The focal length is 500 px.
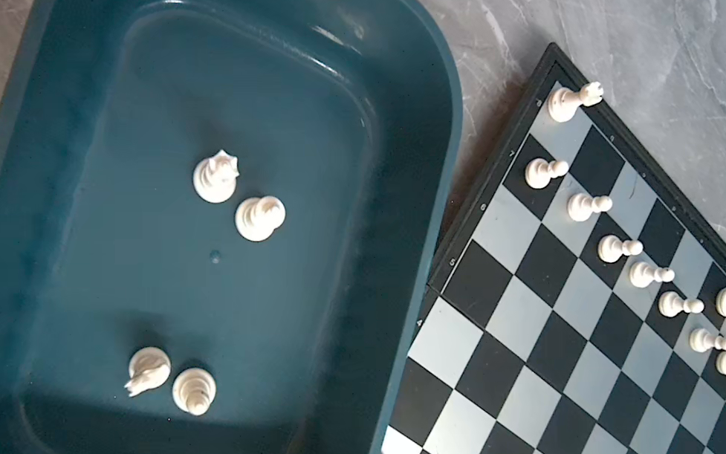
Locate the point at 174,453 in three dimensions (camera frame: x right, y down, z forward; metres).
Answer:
(-0.093, 0.105, 0.234)

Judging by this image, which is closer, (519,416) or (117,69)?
(117,69)

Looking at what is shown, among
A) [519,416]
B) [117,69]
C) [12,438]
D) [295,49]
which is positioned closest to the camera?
[12,438]

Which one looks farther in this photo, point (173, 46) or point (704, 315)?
point (704, 315)

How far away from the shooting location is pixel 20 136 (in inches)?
6.85

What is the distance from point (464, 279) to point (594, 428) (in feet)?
0.450

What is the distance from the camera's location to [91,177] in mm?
230

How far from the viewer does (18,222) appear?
18.9cm

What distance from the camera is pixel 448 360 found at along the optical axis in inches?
10.87

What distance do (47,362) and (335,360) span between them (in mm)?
133

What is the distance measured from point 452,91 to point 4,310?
8.03 inches

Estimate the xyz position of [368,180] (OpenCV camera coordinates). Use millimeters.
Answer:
(2, -22, 279)

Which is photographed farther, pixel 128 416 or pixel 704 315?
pixel 704 315

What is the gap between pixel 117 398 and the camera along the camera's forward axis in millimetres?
226

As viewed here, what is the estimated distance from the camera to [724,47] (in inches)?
16.14

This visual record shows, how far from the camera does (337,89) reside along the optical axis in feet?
0.910

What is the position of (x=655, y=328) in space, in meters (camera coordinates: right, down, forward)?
(0.201, 0.067, 0.339)

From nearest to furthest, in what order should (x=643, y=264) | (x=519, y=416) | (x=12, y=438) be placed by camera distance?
(x=12, y=438), (x=519, y=416), (x=643, y=264)

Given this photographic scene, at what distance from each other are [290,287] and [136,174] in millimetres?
89

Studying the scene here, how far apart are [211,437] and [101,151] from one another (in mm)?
137

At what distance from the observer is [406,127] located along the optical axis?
0.869 ft

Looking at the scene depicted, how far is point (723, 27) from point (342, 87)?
1.071ft

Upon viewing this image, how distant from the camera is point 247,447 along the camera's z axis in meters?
0.246
